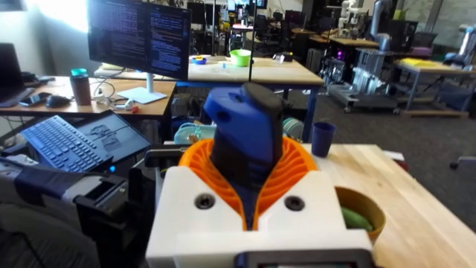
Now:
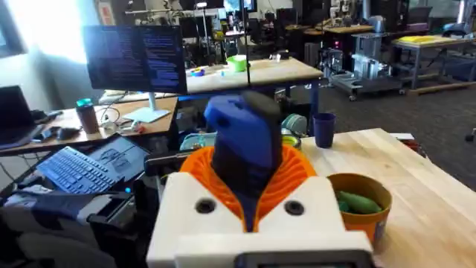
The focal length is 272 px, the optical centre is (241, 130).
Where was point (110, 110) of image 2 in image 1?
[105, 84]
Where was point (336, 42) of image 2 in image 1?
[339, 53]
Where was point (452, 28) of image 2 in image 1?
[453, 58]
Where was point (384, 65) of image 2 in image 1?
[382, 83]
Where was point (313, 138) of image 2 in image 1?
[309, 146]
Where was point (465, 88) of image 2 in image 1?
[456, 117]
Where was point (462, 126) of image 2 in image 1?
[448, 153]
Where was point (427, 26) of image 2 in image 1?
[429, 52]
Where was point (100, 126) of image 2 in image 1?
[92, 99]
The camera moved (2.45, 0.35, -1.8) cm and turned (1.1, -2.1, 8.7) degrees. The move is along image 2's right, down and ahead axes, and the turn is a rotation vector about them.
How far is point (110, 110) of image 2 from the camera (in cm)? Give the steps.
Match in image 1: (105, 84)
Lens distortion: small
With the camera's turn undone = (105, 84) rotated by (-1.1, 2.1, -8.7) degrees = (113, 110)
Shift in x = 113 - 110 = 3 px, too small to triangulate
Depth by eye ≈ 167.7 cm
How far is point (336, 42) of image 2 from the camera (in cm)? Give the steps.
Match in image 1: (339, 53)
Lens distortion: small
With the camera's turn undone = (339, 53) rotated by (-1.1, 2.1, -8.7) degrees = (337, 43)
Shift in x = 337 - 336 = 1 px, too small to triangulate
Depth by eye ≈ 436.0 cm
